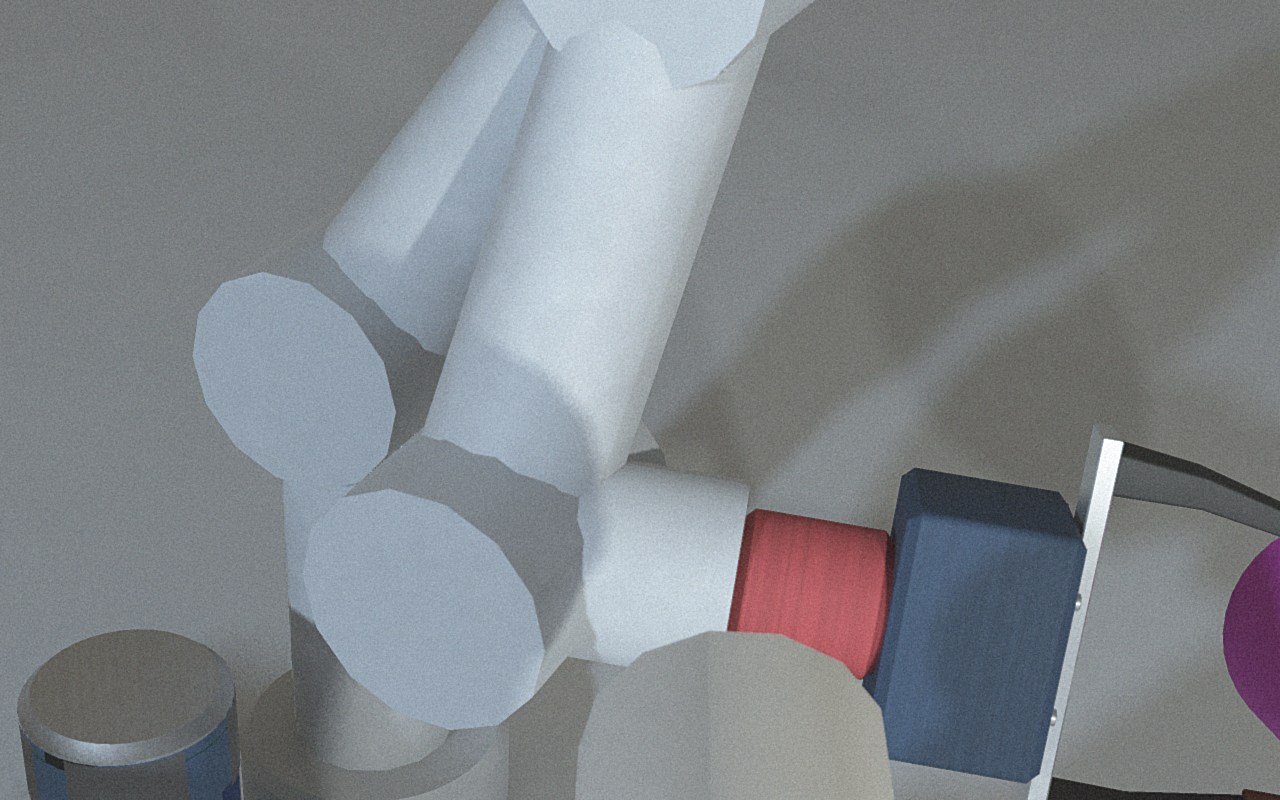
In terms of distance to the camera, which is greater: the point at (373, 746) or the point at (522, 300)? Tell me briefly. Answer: The point at (373, 746) is further.
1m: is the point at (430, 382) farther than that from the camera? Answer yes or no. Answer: no
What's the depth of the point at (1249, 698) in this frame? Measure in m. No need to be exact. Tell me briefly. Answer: The point at (1249, 698) sits about 0.62m away.
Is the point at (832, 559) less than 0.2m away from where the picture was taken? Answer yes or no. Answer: no
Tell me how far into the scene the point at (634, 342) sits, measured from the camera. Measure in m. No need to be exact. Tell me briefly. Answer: 0.56m from the camera.
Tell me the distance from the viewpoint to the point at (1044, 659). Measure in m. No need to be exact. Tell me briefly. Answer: The depth is 0.56m.
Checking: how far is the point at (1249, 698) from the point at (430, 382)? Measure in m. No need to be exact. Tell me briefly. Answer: Roughly 0.27m.
